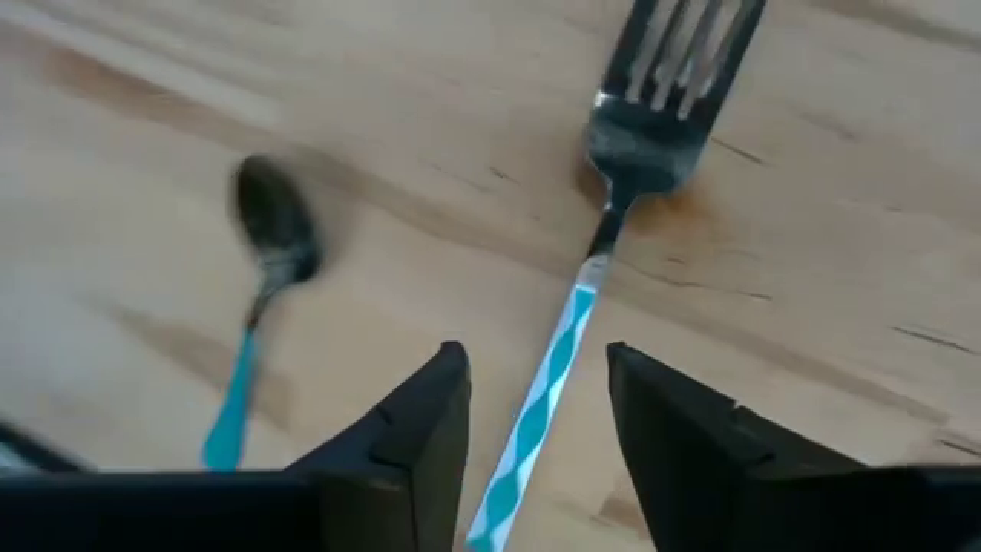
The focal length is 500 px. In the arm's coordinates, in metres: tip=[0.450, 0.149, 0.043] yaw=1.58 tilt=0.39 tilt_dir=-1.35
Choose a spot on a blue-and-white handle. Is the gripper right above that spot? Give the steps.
Blue-and-white handle: at (554, 368)
Going straight down, the gripper lands at: (591, 283)
Gap right in the image ≈ -0.009 m
Gap up in the image ≈ -0.032 m
Image right, in the arm's axes = (cos(yaw), sin(yaw)) = (cos(1.58), sin(1.58)) = (-0.009, 1.000)
Image up, in the arm's axes = (-sin(yaw), cos(yaw)) = (-1.000, -0.009)
Move = gap right × image right + gap up × image up = -0.009 × (-0.009, 1.000) + (-0.032) × (-1.000, -0.009) = (0.032, -0.009) m
New position = tip + move = (0.450, 0.149) + (0.032, -0.009) = (0.482, 0.140) m
Length of the move = √(0.032² + (-0.009)²) = 0.033 m
Lined up (within 0.02 m)? 0.033 ≥ 0.02, so no
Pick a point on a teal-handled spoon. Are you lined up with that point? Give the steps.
Teal-handled spoon: at (270, 262)
Going straight down, the gripper lands at: (591, 283)
Gap right in the image ≈ -0.108 m
Gap up in the image ≈ -0.005 m (measured parallel to the ground, though from here the point appears above the landing spot)
Image right, in the arm's axes = (cos(yaw), sin(yaw)) = (cos(1.58), sin(1.58)) = (-0.009, 1.000)
Image up, in the arm's axes = (-sin(yaw), cos(yaw)) = (-1.000, -0.009)
Move = gap right × image right + gap up × image up = -0.108 × (-0.009, 1.000) + (-0.005) × (-1.000, -0.009) = (0.006, -0.108) m
New position = tip + move = (0.450, 0.149) + (0.006, -0.108) = (0.456, 0.041) m
Length of the move = √(0.006² + (-0.108)²) = 0.108 m
Lined up (within 0.02 m)? 0.108 ≥ 0.02, so no
